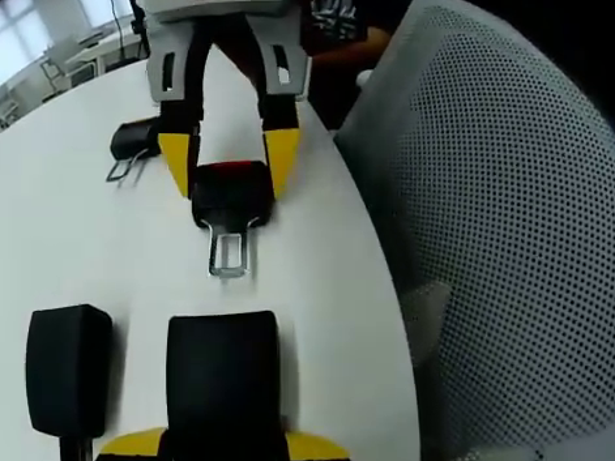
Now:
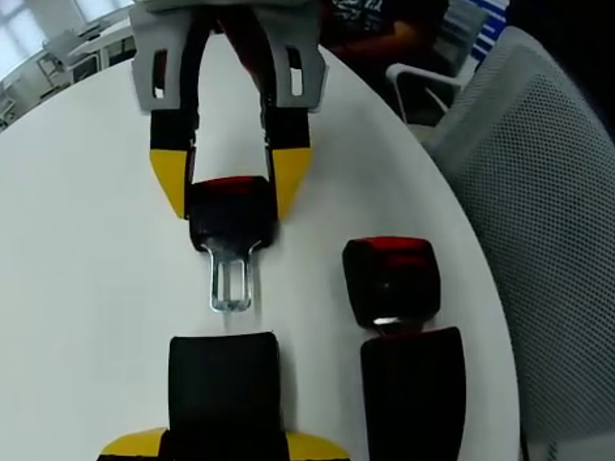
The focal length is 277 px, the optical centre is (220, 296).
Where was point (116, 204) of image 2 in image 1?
[44, 208]
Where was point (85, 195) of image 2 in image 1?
[27, 201]
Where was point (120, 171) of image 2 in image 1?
[54, 181]
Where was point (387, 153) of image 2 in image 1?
hidden
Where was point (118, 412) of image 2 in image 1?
[13, 367]
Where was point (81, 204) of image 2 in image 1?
[23, 208]
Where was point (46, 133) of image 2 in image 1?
[18, 145]
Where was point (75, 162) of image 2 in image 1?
[29, 173]
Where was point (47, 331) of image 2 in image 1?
out of view
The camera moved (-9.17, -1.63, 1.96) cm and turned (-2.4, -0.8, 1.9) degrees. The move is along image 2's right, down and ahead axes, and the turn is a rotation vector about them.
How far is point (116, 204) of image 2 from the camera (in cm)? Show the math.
In image 1: (44, 208)
Lens distortion: too large to triangulate
Depth ≈ 20.6 cm
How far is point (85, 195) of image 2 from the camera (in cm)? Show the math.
In image 1: (27, 201)
Lens distortion: too large to triangulate
Depth ≈ 22.0 cm
